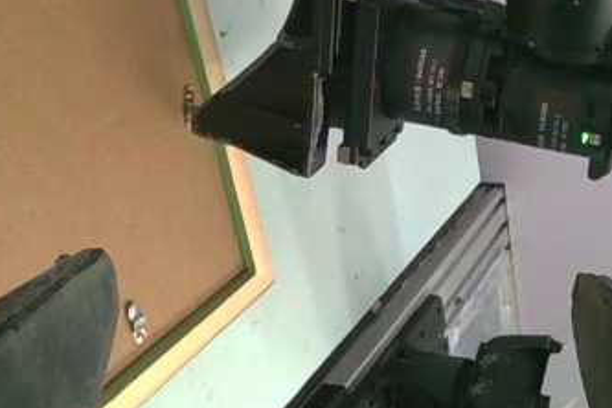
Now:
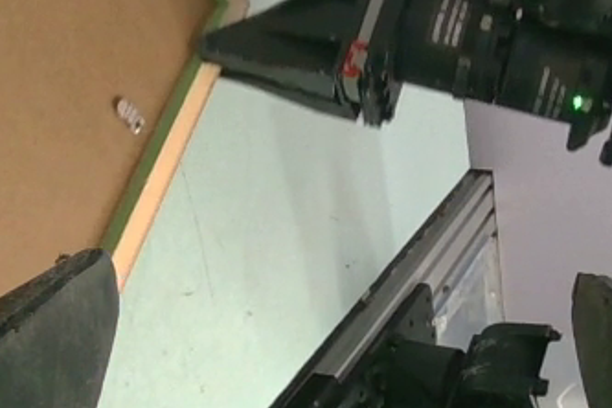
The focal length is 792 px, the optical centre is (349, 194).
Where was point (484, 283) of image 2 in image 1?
[498, 296]
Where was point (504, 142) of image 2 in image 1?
[515, 155]
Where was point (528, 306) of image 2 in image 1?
[539, 318]
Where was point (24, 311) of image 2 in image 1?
on the gripper
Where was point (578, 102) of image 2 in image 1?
moved
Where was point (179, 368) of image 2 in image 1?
[185, 375]
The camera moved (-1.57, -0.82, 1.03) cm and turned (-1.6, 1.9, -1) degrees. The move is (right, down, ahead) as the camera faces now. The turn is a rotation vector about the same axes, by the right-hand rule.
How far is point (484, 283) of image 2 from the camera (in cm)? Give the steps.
In image 1: (498, 296)
Lens distortion: small
With the camera's turn undone = (498, 296) rotated by (1.6, -1.9, 1) degrees = (469, 275)
Shift in x = 469 - 484 = -15 px
Pixels from centre = 469 - 349 = 120 px
Depth = (focal length * move right - pixels from centre * move ahead) / shift = (792 * (-1.57) - 120 * 1.03) / (-15) = (-1243.44 - 123.6) / (-15) = -1367.04 / (-15) = 91.1 cm
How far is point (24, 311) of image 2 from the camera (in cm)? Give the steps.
In image 1: it moves with the camera, so can't triangulate
Depth by eye ~ 11.5 cm
